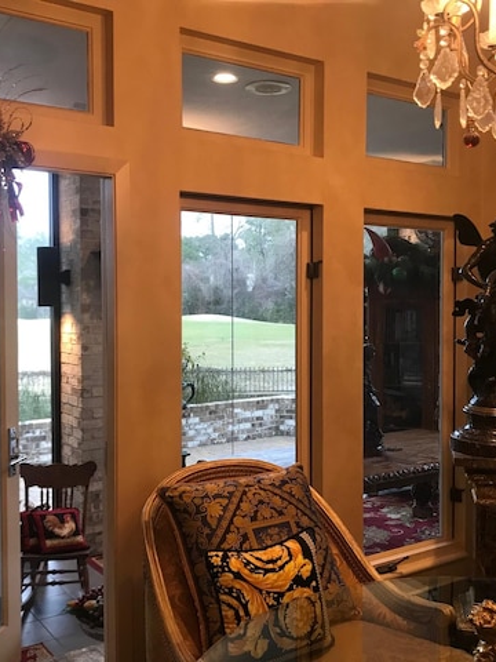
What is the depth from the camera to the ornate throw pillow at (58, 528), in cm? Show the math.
Edge pixels: (29, 544), (88, 545)
Real size across the line of sight ≈ 32.1 cm
Size in the image = √((88 - 29)² + (545 - 544)²) = 59 px
Focal length ≈ 710 px
Depth = focal length × real size / size in the image = 710 × 32.1 / 59 = 386.3 cm
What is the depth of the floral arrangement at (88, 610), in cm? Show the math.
Edge pixels: (98, 587), (98, 629)
Real size across the line of sight ≈ 22.5 cm
Size in the image = 629 - 587 = 42 px
Depth = focal length × real size / size in the image = 710 × 22.5 / 42 = 380.4 cm
